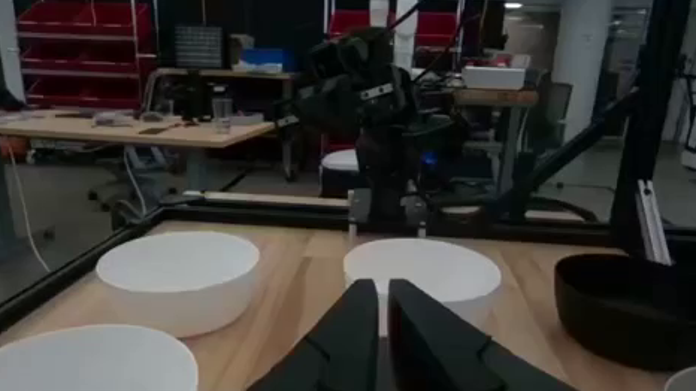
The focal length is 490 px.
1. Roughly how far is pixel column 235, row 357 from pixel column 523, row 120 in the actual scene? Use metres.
2.32 m
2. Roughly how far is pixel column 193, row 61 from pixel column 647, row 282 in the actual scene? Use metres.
3.81 m
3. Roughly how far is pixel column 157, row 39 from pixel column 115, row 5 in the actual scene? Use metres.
0.45 m
